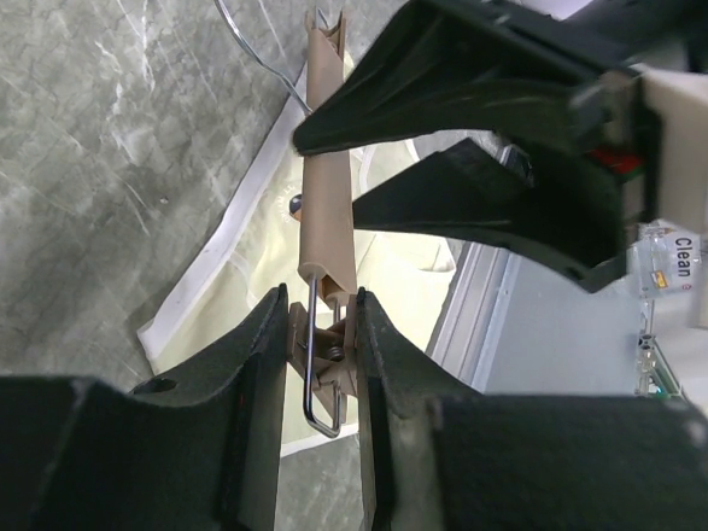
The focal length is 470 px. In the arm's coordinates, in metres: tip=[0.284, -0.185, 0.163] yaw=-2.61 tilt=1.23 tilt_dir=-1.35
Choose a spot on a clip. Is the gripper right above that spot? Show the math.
Clip: pixel (325, 343)
Spot straight below the gripper: (159, 320)
Gap right in the image: about 0.003 m
Gap up in the image: about -0.013 m
Image right, in the arm's axes = (cos(yaw), sin(yaw)) = (cos(-2.61), sin(-2.61)) = (-0.862, -0.507)
Image up, in the arm's axes = (-sin(yaw), cos(yaw)) = (0.507, -0.862)
Move = gap right * image right + gap up * image up = 0.003 * (-0.862, -0.507) + (-0.013) * (0.507, -0.862) = (-0.009, 0.010) m
Goal = tip + move = (0.284, -0.185) + (-0.009, 0.010) = (0.275, -0.175) m
Length of the move = sqrt((-0.009)^2 + 0.010^2) = 0.013 m
Lined up (within 0.02 m)? 0.013 < 0.02, so yes
